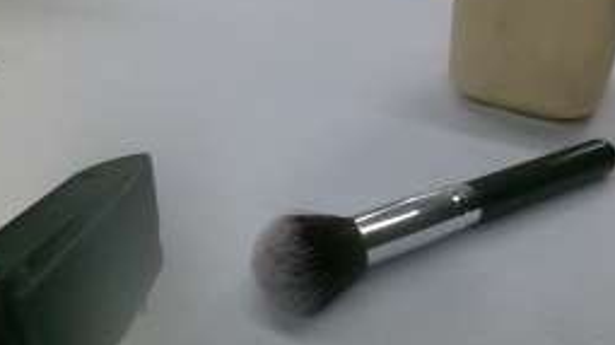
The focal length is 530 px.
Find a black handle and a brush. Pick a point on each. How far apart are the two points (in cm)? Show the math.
Black handle: at (517, 186), depth ≈ 21.5 cm
Brush: at (317, 252), depth ≈ 17.7 cm
Difference in the image plane ≈ 8.1 cm
Depth difference = 21.5 - 17.7 = 3.8 cm
Total distance = √(difference in the image plane² + depth difference²) = √(8.1² + 3.8²) = 8.9 cm
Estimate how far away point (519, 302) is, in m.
0.183
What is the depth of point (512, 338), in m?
0.172
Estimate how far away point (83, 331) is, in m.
0.068
